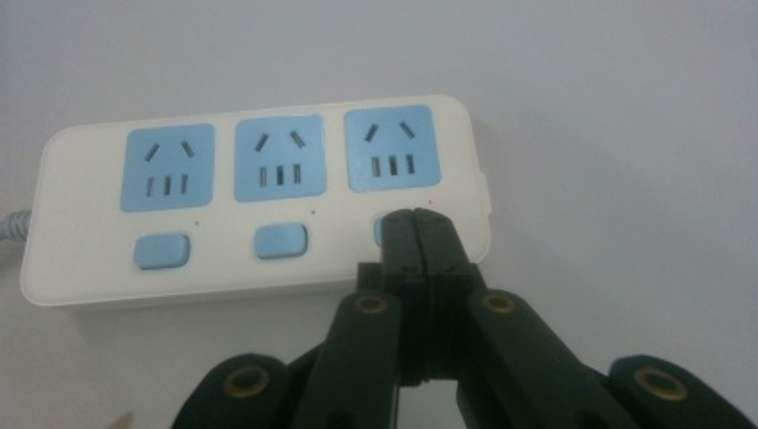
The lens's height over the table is 16 cm.
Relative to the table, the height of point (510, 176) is 0 cm.
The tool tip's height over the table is 5 cm.
